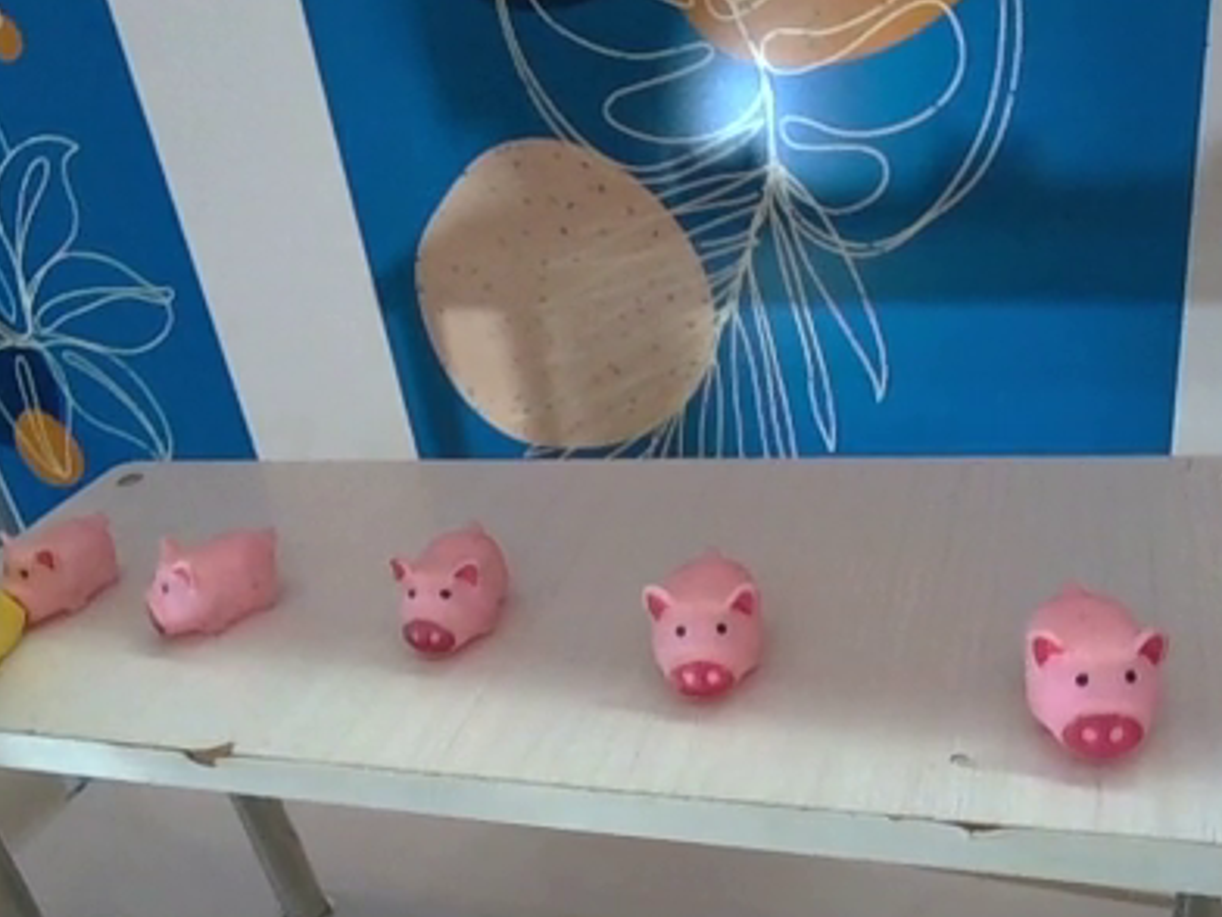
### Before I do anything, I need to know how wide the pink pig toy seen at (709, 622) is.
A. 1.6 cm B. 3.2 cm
B

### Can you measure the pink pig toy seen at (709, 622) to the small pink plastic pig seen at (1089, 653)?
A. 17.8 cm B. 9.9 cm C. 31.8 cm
B

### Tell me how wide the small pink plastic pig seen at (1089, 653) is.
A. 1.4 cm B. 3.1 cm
B

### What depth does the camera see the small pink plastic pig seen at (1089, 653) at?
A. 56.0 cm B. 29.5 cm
B

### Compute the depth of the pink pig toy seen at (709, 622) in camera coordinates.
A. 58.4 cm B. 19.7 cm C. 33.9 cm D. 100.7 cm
C

